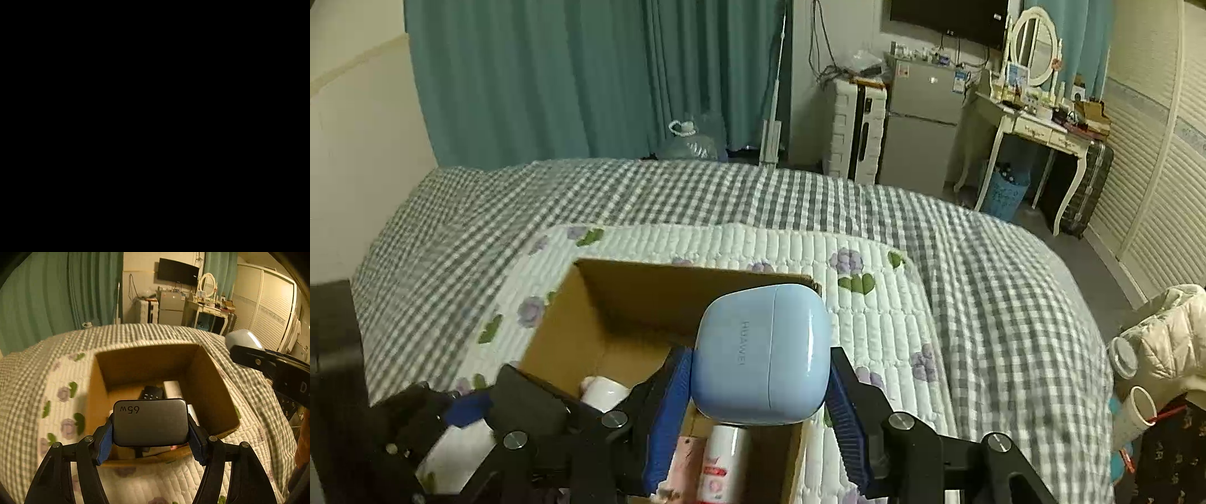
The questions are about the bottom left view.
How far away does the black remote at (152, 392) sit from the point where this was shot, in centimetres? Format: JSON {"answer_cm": 25.8}
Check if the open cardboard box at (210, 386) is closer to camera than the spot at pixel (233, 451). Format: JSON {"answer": false}
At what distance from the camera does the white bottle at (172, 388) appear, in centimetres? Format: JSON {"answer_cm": 26.8}
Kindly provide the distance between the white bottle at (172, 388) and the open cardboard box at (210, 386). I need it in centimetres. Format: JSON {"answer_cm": 8.7}
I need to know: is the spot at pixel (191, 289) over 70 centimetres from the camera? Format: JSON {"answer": true}
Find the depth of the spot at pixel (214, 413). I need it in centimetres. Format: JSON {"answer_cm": 20.4}
